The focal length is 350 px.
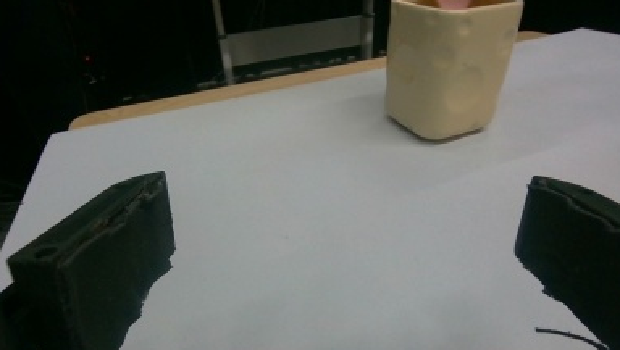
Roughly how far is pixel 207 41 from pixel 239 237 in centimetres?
157.9

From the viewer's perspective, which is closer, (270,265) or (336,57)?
(270,265)

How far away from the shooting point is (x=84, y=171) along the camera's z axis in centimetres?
30.7

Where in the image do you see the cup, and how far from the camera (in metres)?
[448, 66], 0.269 metres

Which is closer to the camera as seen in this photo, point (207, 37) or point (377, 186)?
point (377, 186)

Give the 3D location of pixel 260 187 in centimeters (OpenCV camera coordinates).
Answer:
(-3.8, 1.0, 27.5)

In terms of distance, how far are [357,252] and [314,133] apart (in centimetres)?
15.6

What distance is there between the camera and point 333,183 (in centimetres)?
27.5

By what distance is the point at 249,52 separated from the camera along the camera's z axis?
1.71 metres

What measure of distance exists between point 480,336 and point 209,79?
1736mm

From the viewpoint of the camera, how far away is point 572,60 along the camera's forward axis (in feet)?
1.54

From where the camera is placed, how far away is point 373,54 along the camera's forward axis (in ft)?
6.09

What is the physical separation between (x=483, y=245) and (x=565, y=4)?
3.478ft

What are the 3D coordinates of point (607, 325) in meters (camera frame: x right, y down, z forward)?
(0.059, 0.030, 0.069)

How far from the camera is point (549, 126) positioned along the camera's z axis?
0.33m

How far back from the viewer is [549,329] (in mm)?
169

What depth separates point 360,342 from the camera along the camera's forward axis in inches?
6.66

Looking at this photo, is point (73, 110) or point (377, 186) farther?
point (73, 110)
